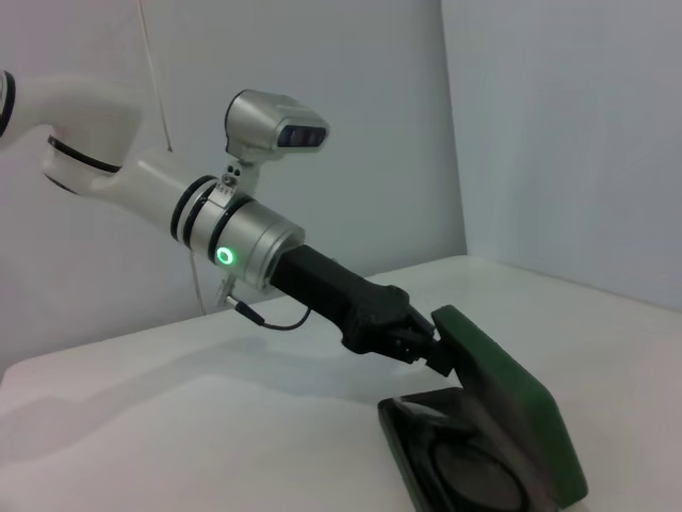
Measure how far point (436, 239) and point (422, 381) are from each other.
Options: 0.589 m | 0.410 m | 1.218 m | 0.847 m
0.410 m
Please report the distance between the lens and point (436, 239).
Options: 0.932 m | 1.593 m | 0.319 m | 0.545 m
0.932 m
Which is closest to the camera between point (549, 89) and point (422, 381)?
Options: point (422, 381) | point (549, 89)
point (422, 381)
Work out how far point (194, 450) is from the camera's viewpoint.
Options: 0.203 m | 0.482 m | 0.743 m | 0.313 m
0.482 m
the camera and point (144, 325) less than 0.4 m apart?
Options: No | Yes
No
How far is point (321, 392) from me, looking through this camera?
Options: 0.151 m | 0.079 m | 0.289 m | 0.553 m
0.553 m
